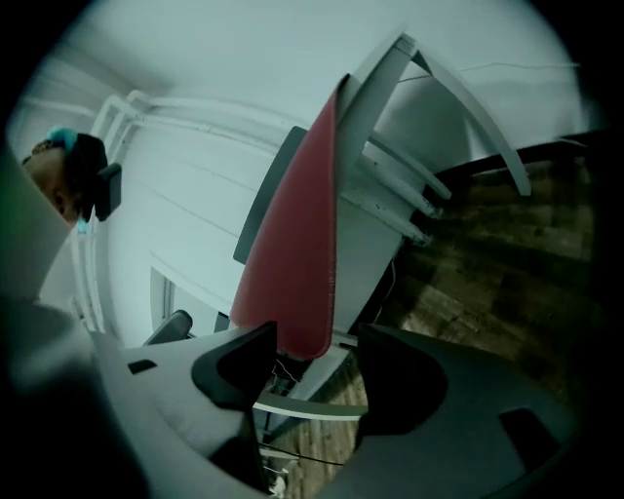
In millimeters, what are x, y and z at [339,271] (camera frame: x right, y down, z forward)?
(179, 147, 1001)

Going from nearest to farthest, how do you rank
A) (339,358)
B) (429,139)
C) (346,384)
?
(429,139), (346,384), (339,358)

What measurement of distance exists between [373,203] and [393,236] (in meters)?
0.301

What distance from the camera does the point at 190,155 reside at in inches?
32.39

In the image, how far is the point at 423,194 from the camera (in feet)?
3.220

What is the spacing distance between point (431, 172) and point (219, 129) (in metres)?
1.586

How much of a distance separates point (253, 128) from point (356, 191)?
33.80 inches

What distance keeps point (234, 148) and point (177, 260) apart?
0.972m

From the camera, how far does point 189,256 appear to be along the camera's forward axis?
0.946 metres

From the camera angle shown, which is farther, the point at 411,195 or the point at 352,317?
the point at 352,317

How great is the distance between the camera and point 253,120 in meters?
0.786

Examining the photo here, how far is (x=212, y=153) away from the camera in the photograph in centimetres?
83.9

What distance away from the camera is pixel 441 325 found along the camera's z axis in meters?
0.557

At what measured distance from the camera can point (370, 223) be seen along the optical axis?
96.9 cm

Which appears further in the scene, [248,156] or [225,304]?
[225,304]

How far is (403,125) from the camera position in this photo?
68.3 centimetres

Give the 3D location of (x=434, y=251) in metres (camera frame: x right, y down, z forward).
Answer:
(0.798, 0.012, 0.820)

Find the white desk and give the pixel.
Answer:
(363, 117)
